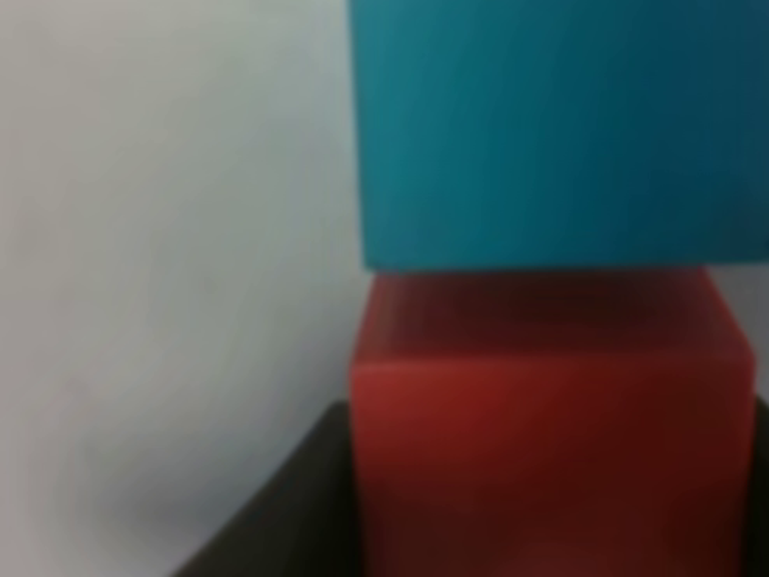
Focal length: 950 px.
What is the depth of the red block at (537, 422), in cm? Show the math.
Actual span ≈ 4.1 cm
Endpoints: (351, 422), (754, 422)
Span in the image = 754 − 351 = 403 px
Depth = focal length × actual span ÷ span in the image = 950 × 4.1 ÷ 403 = 9.7 cm
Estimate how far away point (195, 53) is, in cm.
12.8
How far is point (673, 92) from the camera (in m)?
0.087
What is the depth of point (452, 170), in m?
0.088
